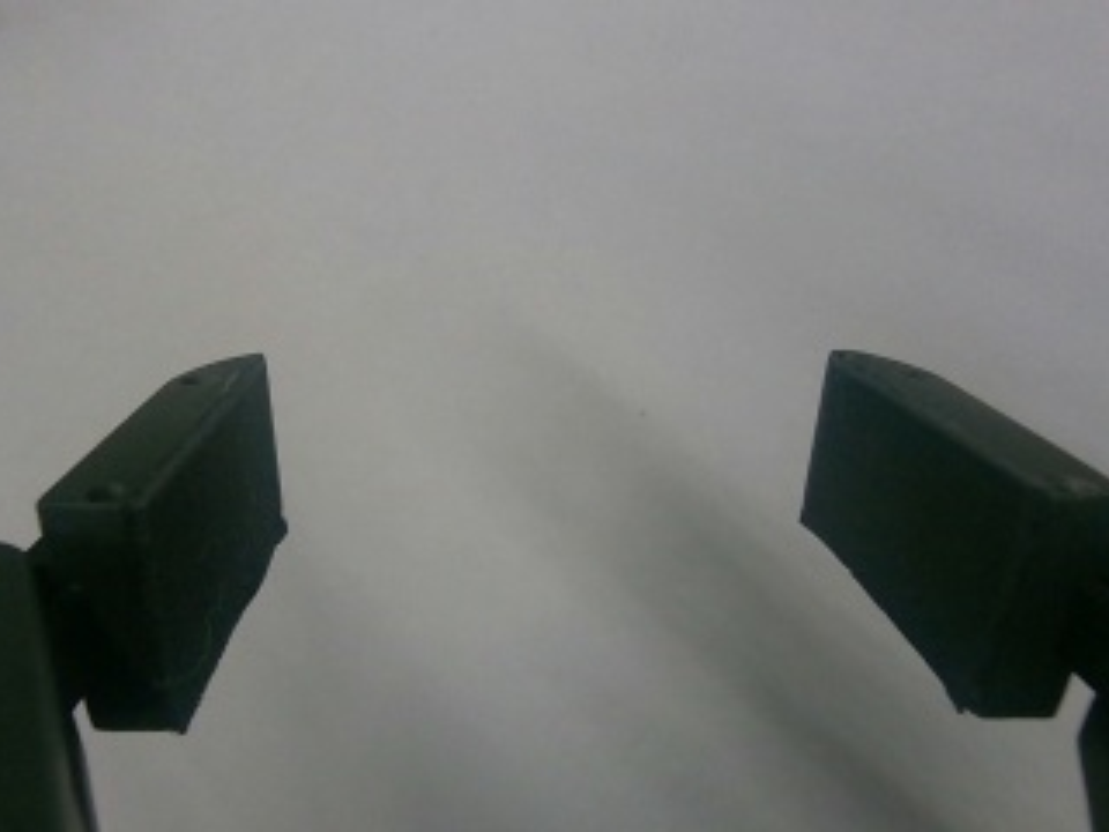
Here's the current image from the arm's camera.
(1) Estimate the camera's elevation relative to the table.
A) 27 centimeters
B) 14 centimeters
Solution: B) 14 centimeters
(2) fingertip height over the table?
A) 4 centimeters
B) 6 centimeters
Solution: A) 4 centimeters
